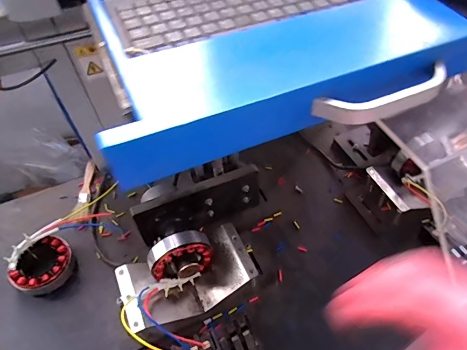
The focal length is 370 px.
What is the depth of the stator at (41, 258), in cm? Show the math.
Endpoints: (6, 260), (76, 261)
Real size ~ 10.9 cm
Size in pixels = sqrt((76 - 6)**2 + (261 - 260)**2) = 70 px
Distance from the camera = focal length * real size / size in pixels = 370 * 10.9 / 70 = 57.6 cm
